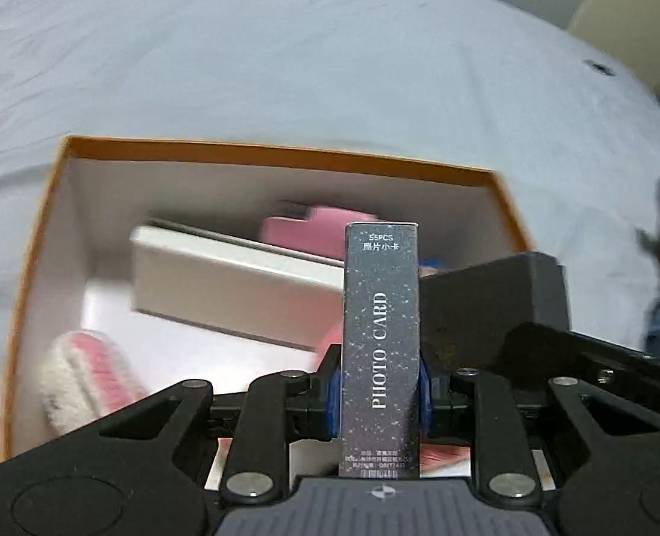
I'd like to know which is nearer the camera: pixel (388,332) or pixel (154,351). Answer: Pixel (388,332)
Pixel (183,284) nearer to the lens than pixel (325,108)? Answer: Yes
Tell me the distance between the camera and pixel (302,178). Give it in cm. Answer: 30.9 cm
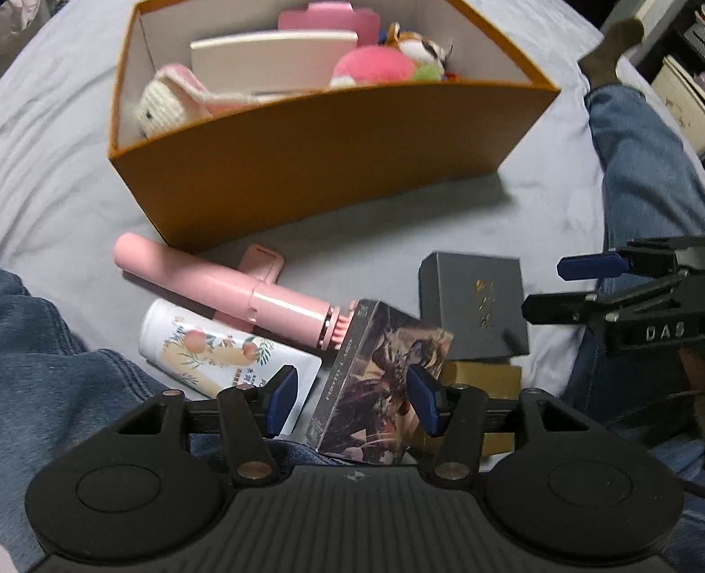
I'd like to know which is nearer the camera: pixel (154,375) or pixel (169,437). Answer: Pixel (169,437)
Pixel (356,53) nearer to the lens than pixel (505,27)? Answer: Yes
Tell me the distance between the camera and pixel (406,125). Give it in cm. Answer: 19.0 cm
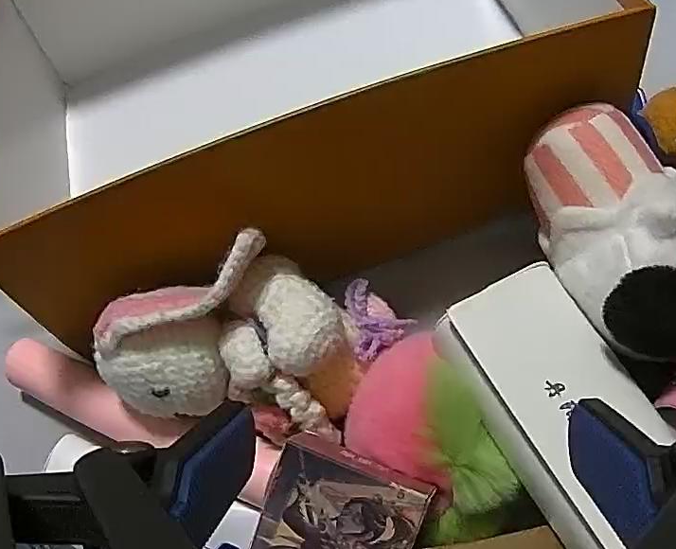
I'd like to know which is nearer the camera: pixel (100,464) or pixel (358,264). Answer: Pixel (100,464)
Pixel (125,246) nearer to the lens than pixel (669,533)? Answer: No
Tell me the distance between the camera and pixel (470,178). Give it in cm. Answer: 31.1 cm
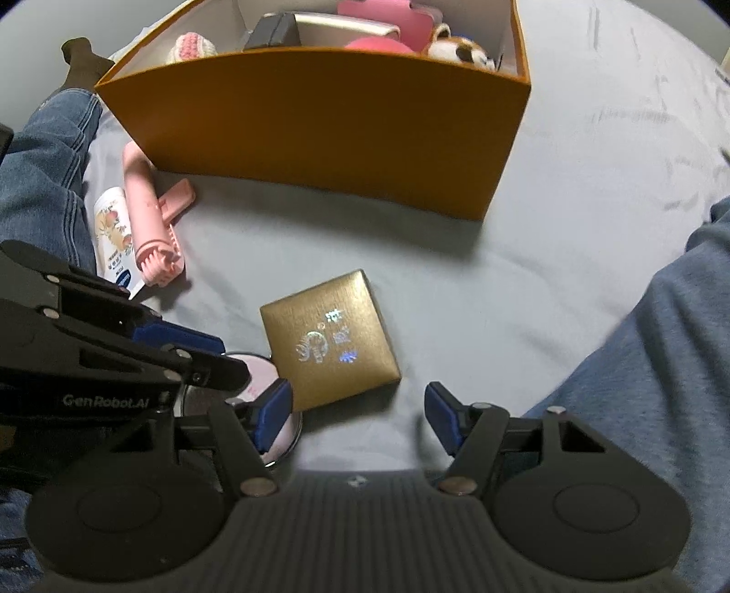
I'd like to know which is nearer the camera: pixel (581,56) or pixel (491,291). Answer: Pixel (491,291)
Pixel (538,256) nearer to the lens than pixel (177,214)? Answer: Yes
Tell me the distance between the camera and pixel (126,280). Give it in cm. Answer: 23.1 cm
